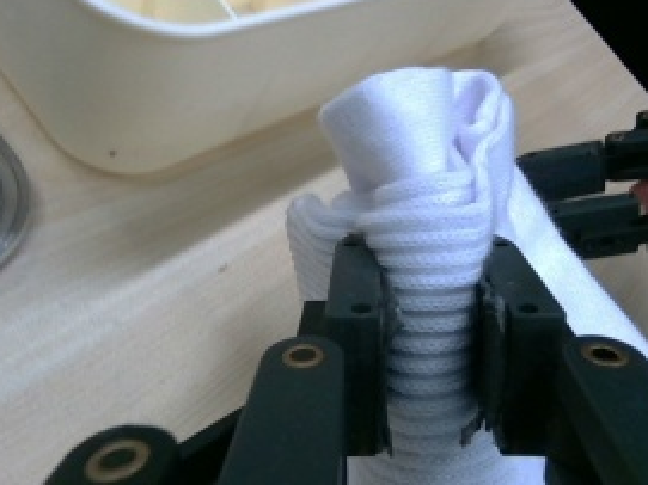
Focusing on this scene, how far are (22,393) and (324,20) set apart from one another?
134 mm

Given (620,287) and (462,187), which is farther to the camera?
(620,287)

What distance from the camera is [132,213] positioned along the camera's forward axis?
183 millimetres

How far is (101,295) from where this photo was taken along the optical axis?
16.8cm

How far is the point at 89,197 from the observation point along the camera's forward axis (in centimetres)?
17.9

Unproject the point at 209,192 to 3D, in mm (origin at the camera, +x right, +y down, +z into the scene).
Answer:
(-42, -19, 199)

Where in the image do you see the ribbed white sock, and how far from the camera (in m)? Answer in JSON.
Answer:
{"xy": [436, 309], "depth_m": 0.087}

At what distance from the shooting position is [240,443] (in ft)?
0.18

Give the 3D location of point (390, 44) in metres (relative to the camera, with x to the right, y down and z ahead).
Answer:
(0.029, -0.084, 0.216)

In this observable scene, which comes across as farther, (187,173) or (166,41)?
(187,173)

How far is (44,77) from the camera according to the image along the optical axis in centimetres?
15.5

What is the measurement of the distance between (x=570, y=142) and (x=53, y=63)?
0.30m

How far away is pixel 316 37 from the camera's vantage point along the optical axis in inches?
6.44

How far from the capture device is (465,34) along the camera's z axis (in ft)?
0.93

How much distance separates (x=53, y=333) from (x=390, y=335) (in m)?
0.11

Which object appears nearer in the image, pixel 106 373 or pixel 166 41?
pixel 166 41

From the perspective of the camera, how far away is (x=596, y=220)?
6.92 inches

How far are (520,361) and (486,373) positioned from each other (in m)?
0.01
